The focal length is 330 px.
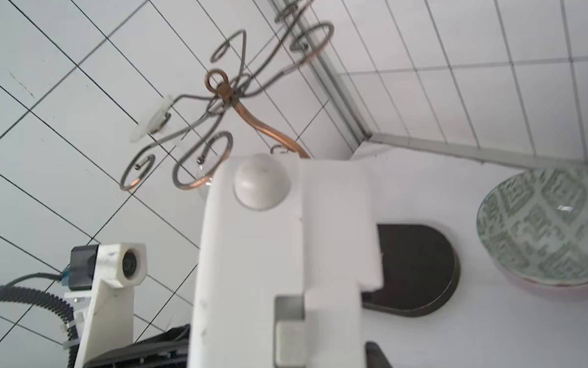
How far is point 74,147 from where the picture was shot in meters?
0.473

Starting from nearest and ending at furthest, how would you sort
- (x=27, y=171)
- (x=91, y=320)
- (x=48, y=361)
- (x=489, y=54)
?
(x=91, y=320) < (x=489, y=54) < (x=27, y=171) < (x=48, y=361)

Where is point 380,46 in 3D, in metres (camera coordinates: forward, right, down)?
(0.531, 0.139, -0.209)

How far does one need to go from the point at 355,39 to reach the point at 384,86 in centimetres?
9.6

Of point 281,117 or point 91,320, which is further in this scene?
point 281,117

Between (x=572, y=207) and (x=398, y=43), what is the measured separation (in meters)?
0.299

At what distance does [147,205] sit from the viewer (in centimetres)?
53.6

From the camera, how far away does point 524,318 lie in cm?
35.1

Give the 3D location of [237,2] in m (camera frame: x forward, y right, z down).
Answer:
(0.557, -0.097, -0.290)

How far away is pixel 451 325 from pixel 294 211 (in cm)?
38.6

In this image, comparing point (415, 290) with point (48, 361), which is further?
point (48, 361)

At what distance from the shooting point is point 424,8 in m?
0.423

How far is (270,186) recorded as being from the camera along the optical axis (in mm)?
79

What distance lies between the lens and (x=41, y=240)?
47.1 centimetres

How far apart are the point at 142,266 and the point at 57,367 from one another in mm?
397

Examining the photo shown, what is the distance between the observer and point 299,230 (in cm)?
7.7

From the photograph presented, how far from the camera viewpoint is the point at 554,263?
0.328 m

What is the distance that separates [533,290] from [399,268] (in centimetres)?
14.6

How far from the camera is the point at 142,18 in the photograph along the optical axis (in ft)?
1.603

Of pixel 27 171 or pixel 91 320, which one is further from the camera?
pixel 27 171

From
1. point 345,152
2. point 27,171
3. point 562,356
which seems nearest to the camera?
point 562,356

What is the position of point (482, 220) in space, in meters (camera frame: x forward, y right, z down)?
(0.355, 0.201, 0.036)

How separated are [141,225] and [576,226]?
571 millimetres
